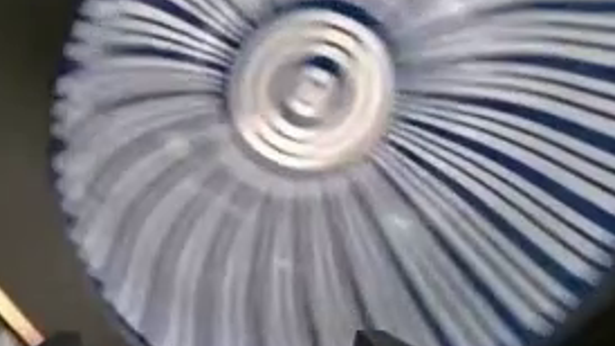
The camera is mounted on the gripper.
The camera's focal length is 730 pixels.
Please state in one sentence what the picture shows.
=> The picture shows a blurry close-up of a round, bowl-like object with blue and greyish-white stripes radiating from a centre of concentric rings.
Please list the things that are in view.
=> Striped round bowl-like object, dark background surface
what is distance between point 290,3 and the point located at 364,113
Tell me briefly.
=> roughly 33 millimeters
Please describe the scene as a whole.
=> A large round object resembling a bowl fills most of the frame, with curved blue and pale grey stripes spreading outward from pale concentric rings near the top. The surface behind it is dark, and a small bright orange-toned strip is visible at the lower left. The image is somewhat blurred.
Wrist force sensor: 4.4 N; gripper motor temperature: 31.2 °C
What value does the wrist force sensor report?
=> 4.4 N
